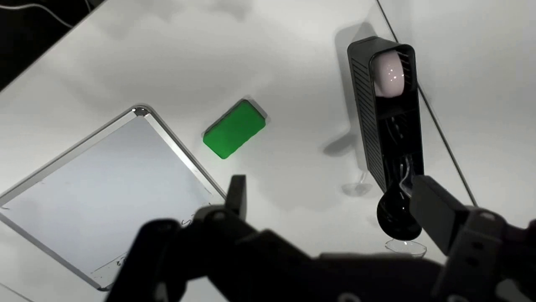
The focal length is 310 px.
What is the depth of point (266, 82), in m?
0.516
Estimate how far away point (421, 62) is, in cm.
52.9
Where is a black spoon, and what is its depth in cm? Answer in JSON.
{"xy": [398, 215], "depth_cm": 40.8}
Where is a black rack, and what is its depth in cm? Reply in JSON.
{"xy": [364, 115], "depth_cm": 50.2}
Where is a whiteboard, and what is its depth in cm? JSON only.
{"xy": [113, 180], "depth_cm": 56.0}
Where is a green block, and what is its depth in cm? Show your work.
Location: (234, 128)
Opposite edges: (211, 149), (260, 106)
Size in pixels = sqrt((260 - 211)**2 + (149 - 106)**2) = 65 px
Physical size ~ 11.4 cm
Depth = focal length * physical size / size in pixels = 310 * 11.4 / 65 = 54.4 cm
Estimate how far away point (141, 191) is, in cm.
57.7
